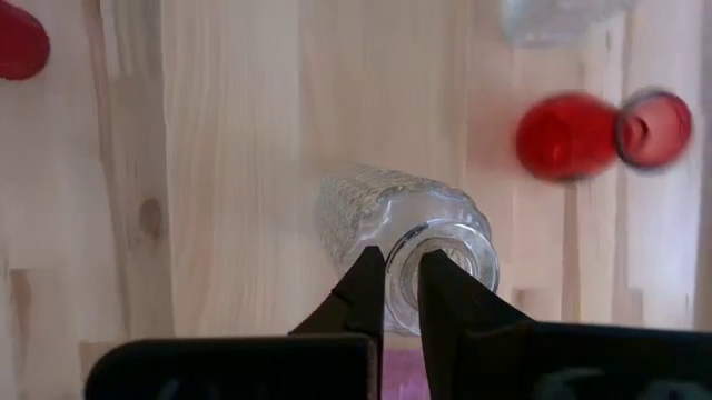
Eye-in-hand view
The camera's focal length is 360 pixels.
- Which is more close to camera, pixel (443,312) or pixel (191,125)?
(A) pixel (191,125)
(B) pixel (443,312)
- (B)
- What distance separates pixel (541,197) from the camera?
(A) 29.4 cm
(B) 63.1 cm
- (A)
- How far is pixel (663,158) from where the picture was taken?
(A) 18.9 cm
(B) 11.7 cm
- (A)
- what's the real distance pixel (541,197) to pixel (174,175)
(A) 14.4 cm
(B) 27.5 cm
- (B)
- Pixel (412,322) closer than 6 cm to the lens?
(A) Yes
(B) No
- (B)
